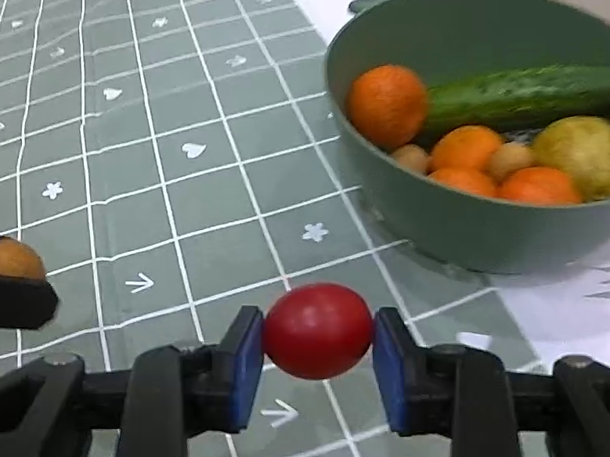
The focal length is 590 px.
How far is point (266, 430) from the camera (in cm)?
24.3
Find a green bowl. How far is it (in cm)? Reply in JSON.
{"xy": [448, 34], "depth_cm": 36.5}
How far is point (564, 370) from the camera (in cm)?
8.9
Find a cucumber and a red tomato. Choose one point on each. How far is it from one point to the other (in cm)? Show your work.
Cucumber: pixel (522, 98), depth ≈ 32.1 cm
Red tomato: pixel (318, 331), depth ≈ 13.1 cm
Difference across the image ≈ 14.3 cm
Depth difference = 32.1 − 13.1 = 19.0 cm
Distance = √(difference across the image² + depth difference²) = √(14.3² + 19.0²) = 23.8 cm
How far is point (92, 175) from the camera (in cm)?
36.6
